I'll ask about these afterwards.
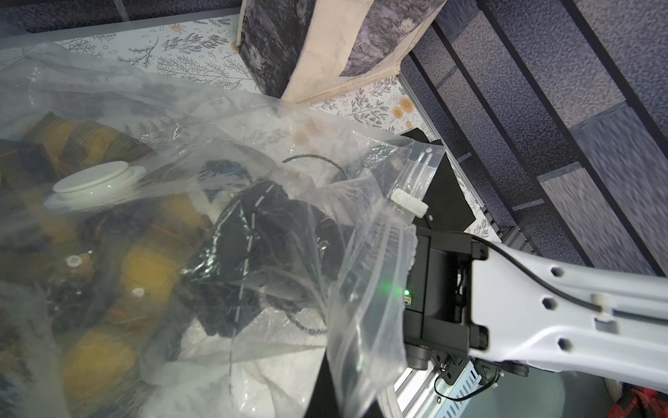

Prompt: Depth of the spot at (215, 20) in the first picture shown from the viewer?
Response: About 45.6 cm.

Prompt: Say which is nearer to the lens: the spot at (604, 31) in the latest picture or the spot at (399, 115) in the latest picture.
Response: The spot at (604, 31) in the latest picture.

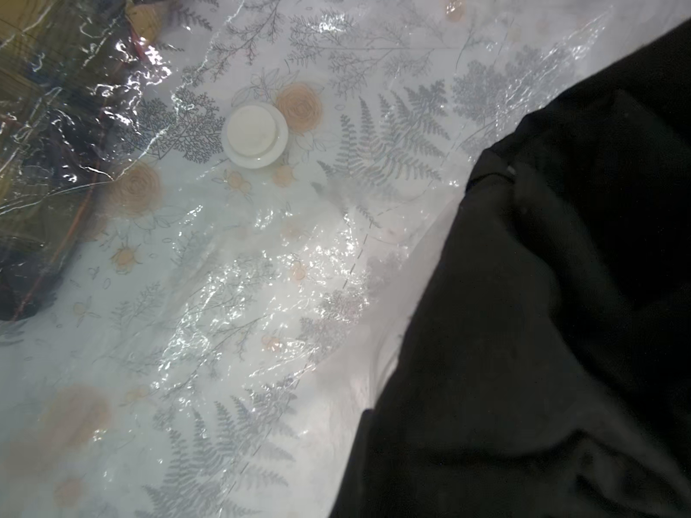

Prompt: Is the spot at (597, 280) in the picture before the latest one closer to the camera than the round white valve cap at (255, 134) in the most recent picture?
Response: Yep.

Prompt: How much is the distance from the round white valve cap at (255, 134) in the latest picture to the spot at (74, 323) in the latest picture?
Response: About 19.9 cm.

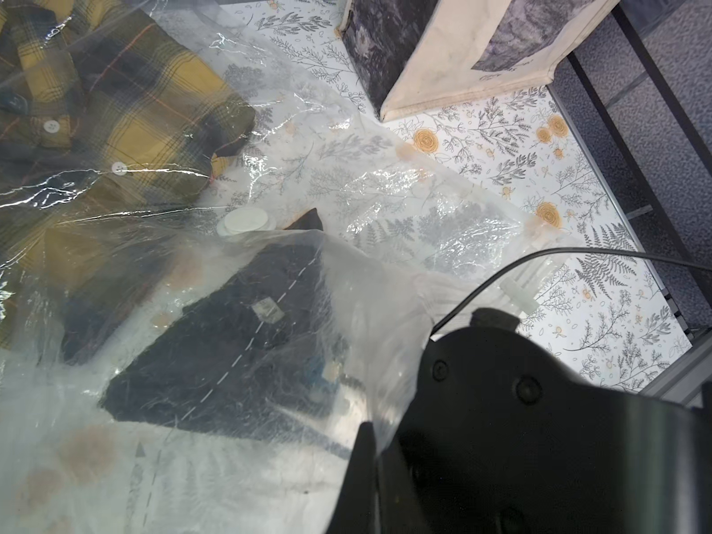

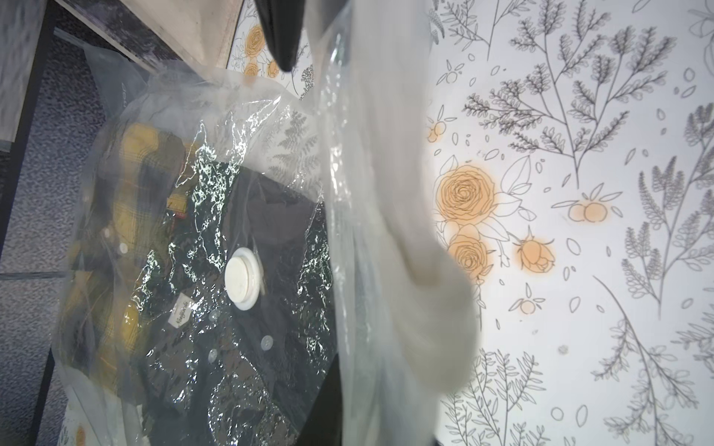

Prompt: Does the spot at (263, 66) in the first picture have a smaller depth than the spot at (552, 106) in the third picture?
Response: Yep.

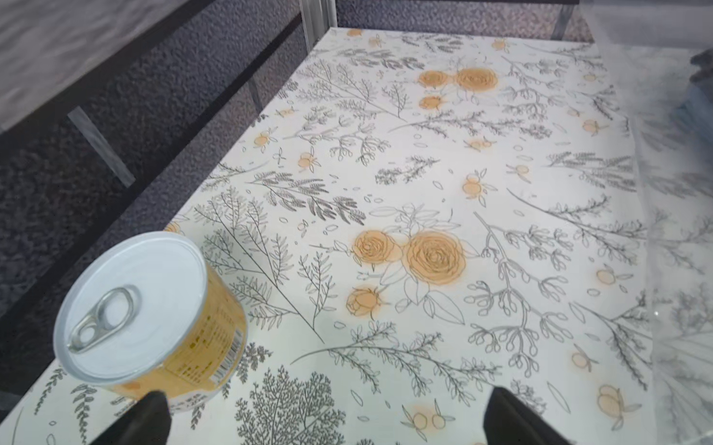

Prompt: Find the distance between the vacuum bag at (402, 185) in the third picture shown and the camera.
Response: About 40.9 cm.

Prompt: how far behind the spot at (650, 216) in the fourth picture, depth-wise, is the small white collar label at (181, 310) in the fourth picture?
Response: About 13.7 cm.

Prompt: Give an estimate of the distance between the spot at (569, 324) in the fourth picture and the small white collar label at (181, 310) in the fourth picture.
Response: About 33.5 cm.

